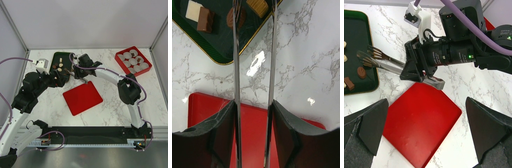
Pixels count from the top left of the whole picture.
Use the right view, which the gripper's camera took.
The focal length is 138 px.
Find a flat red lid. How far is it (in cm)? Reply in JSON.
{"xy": [422, 122], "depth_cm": 44.4}
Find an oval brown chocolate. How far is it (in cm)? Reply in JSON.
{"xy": [362, 72], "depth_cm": 41.7}
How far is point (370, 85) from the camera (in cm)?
42.8
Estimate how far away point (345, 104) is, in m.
0.38
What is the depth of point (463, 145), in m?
0.47
